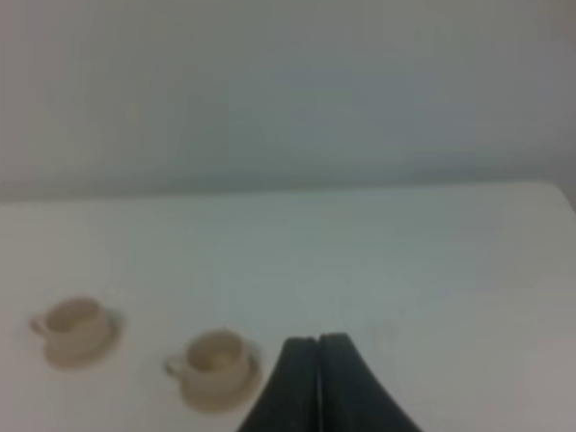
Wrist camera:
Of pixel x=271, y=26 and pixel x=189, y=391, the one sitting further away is pixel x=271, y=26.
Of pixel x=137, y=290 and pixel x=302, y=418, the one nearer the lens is pixel x=302, y=418.
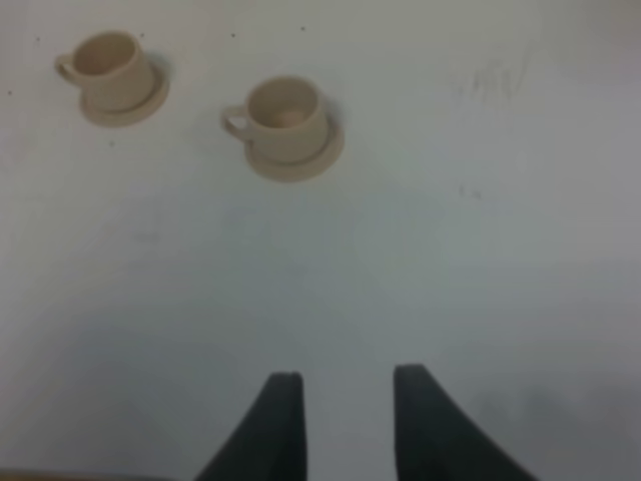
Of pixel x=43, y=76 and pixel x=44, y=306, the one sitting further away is pixel x=43, y=76.
